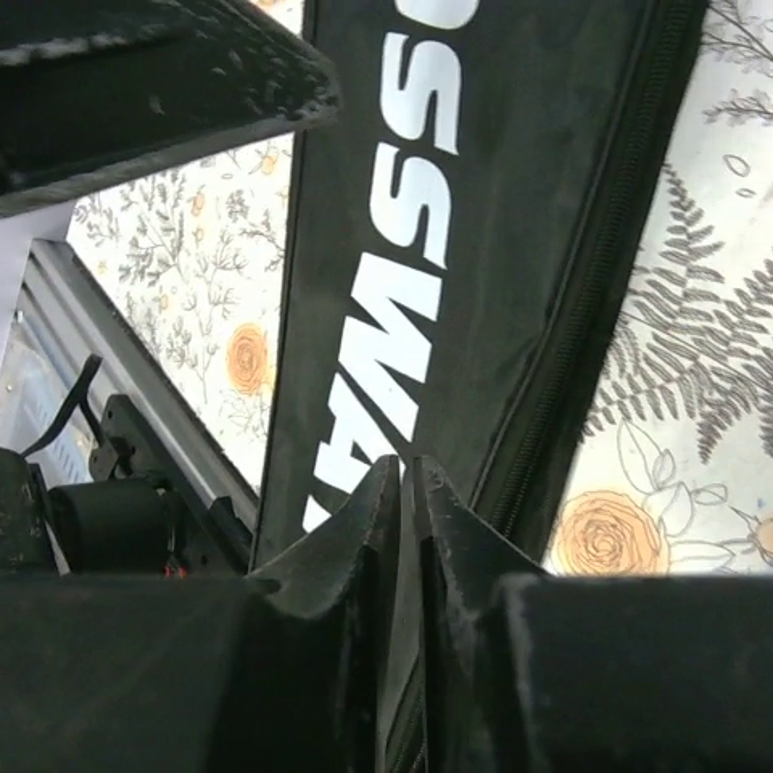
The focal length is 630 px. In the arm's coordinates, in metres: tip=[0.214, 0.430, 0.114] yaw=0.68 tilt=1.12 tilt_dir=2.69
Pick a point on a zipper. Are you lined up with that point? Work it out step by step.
Zipper: pixel (669, 49)
Where the gripper would land if it went straight down: (586, 464)
Offset right in the picture ≈ 0.038 m
Offset up in the picture ≈ 0.131 m
Picture right, in the arm's axes = (cos(yaw), sin(yaw)) = (cos(0.68), sin(0.68)) = (0.778, 0.629)
Picture up, in the arm's axes = (-sin(yaw), cos(yaw)) = (-0.629, 0.778)
Move = offset right × picture right + offset up × picture up = 0.038 × (0.778, 0.629) + 0.131 × (-0.629, 0.778) = (-0.053, 0.126) m
Goal = tip + move = (0.214, 0.430) + (-0.053, 0.126) = (0.161, 0.556) m
Distance to move = √((-0.053)² + 0.126²) = 0.137 m
Lined up (within 0.02 m)? 0.137 ≥ 0.02, so no
